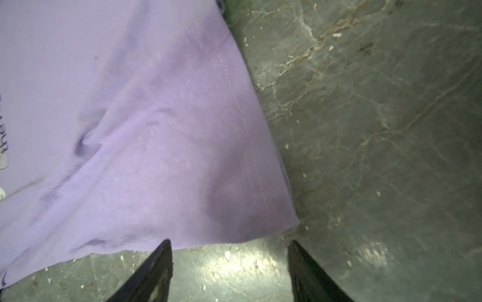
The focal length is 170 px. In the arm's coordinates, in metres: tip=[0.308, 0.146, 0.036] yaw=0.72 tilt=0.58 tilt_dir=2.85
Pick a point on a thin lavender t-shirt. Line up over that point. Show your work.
Thin lavender t-shirt: pixel (139, 155)
Going straight down, the gripper lands at: (241, 229)
Error right in the picture ≈ -0.079 m
Error up in the picture ≈ 0.048 m
Picture right, in the arm's axes = (cos(yaw), sin(yaw)) = (cos(0.72), sin(0.72)) = (0.752, 0.659)
Picture up, in the arm's axes = (-sin(yaw), cos(yaw)) = (-0.659, 0.752)
Move = error right × picture right + error up × picture up = -0.079 × (0.752, 0.659) + 0.048 × (-0.659, 0.752) = (-0.091, -0.016) m
Goal = tip + move = (0.308, 0.146) + (-0.091, -0.016) = (0.217, 0.130) m
Length of the move = √((-0.091)² + (-0.016)²) = 0.092 m
Lined up before the move (within 0.02 m)? 0.092 ≥ 0.02, so no
